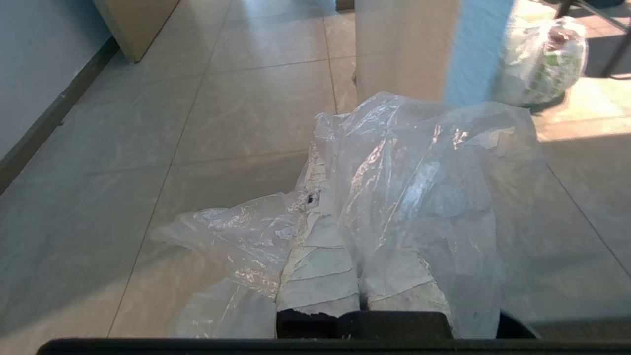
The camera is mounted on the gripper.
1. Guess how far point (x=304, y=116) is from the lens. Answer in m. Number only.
1.23
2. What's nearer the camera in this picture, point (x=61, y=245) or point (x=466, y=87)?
point (x=466, y=87)
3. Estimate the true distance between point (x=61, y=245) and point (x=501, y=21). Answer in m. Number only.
1.19
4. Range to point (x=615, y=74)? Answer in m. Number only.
1.24
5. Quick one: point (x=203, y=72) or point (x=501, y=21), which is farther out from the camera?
point (x=203, y=72)
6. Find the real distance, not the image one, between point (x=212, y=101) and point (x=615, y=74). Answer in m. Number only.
1.64
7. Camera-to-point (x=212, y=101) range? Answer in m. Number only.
1.38
